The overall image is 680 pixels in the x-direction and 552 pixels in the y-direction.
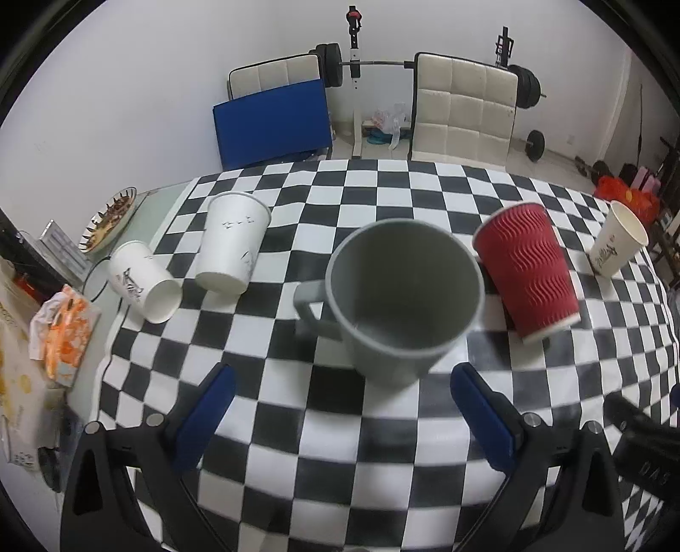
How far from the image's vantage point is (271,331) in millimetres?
225

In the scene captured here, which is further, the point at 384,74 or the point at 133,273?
the point at 384,74

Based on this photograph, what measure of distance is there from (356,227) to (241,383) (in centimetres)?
19.7

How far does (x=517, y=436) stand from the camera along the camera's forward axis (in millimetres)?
60

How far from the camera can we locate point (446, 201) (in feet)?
0.97

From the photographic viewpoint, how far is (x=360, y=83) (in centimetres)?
145.2

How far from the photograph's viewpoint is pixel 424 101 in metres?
0.72

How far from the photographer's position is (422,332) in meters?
0.21

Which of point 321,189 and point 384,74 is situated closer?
point 321,189

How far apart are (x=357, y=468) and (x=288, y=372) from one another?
95 millimetres

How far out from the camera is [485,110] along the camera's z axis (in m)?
0.67

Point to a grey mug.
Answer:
[404,297]

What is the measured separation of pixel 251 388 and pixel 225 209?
16.5cm

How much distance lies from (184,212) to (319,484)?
393 mm

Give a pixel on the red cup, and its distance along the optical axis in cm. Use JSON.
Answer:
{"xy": [527, 272], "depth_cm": 16.7}

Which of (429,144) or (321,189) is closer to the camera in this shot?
(321,189)

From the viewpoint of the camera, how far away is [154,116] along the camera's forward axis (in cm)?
46.4

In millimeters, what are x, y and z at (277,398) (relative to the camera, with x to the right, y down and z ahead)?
(-52, 89, 192)

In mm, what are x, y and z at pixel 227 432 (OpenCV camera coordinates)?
(-95, 120, 178)
